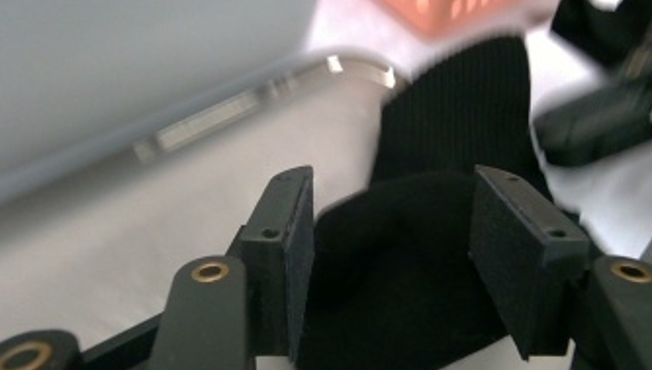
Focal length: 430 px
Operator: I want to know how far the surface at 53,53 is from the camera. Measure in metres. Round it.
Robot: ~0.13 m
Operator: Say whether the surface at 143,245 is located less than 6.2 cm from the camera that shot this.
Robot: no
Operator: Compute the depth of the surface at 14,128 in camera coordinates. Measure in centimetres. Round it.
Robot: ~14 cm
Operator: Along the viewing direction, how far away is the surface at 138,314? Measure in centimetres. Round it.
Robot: ~14 cm
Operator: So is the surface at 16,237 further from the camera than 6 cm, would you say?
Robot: yes
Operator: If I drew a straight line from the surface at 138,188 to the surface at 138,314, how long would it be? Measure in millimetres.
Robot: ~48 mm
